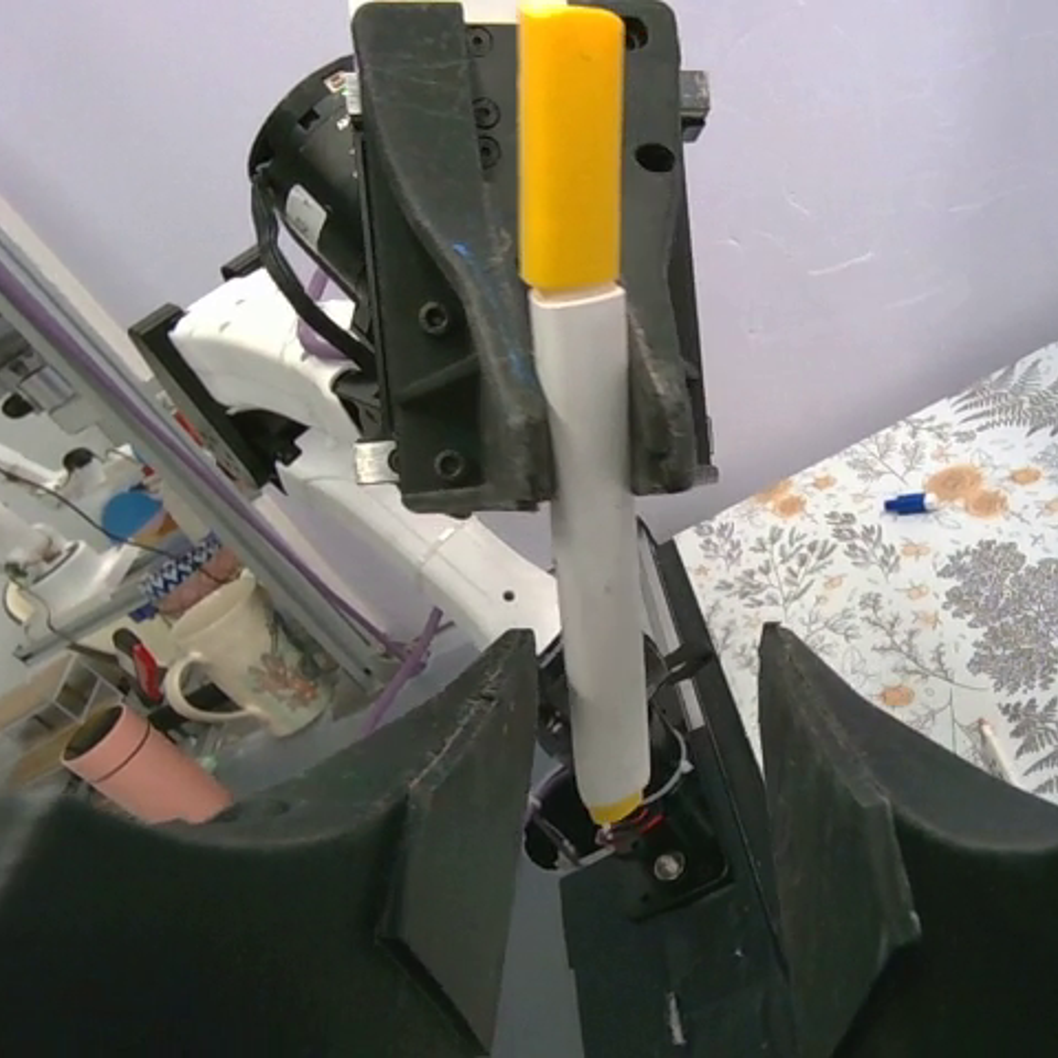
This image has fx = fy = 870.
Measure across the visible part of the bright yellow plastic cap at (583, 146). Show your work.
Physical span ≈ 1.2 cm
Opposite edges: (521, 146), (620, 146)
Span in the image = 620 − 521 = 99 px
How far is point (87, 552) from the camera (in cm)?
124.3
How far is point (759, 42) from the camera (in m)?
0.65
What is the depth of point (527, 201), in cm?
10.4
